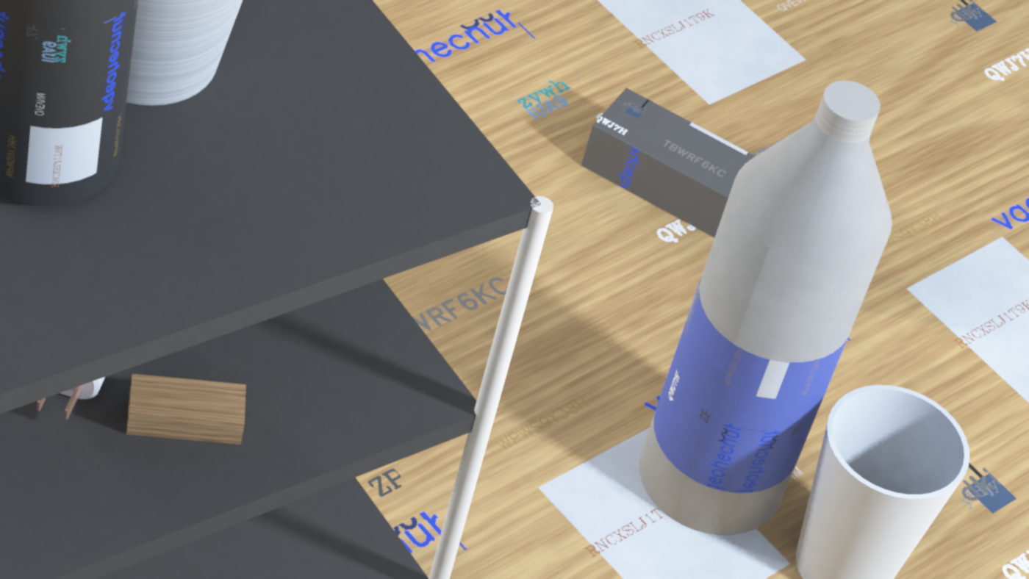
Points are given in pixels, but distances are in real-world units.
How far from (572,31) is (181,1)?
807 mm

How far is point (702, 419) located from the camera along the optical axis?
157.8 centimetres

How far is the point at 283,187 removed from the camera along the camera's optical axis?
1.17 meters

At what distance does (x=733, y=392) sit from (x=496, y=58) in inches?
16.44

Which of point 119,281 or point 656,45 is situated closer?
point 119,281

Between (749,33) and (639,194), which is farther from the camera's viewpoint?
(749,33)

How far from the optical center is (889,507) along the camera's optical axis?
1.54 meters

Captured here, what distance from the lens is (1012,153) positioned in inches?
75.49

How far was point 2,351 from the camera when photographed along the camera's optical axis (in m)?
1.08

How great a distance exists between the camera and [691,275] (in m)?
1.78

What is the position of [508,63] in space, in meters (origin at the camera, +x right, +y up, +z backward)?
(-0.004, 0.152, -1.884)

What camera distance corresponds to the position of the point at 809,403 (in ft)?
5.14

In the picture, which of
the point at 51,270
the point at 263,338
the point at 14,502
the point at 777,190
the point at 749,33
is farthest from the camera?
the point at 749,33

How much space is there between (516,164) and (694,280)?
0.466ft

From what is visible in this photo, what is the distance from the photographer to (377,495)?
1.61 m

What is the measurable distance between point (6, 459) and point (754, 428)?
1.637 ft

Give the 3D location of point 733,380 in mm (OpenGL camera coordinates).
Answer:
(121, -50, -1546)
